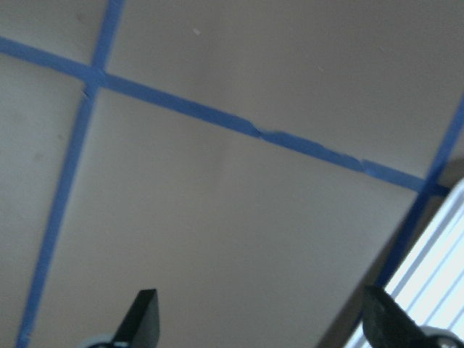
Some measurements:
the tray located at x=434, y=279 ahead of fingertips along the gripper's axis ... 3.4 in
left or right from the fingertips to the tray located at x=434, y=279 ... right
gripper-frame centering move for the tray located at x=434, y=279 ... right 5.4 in and down 1.2 in
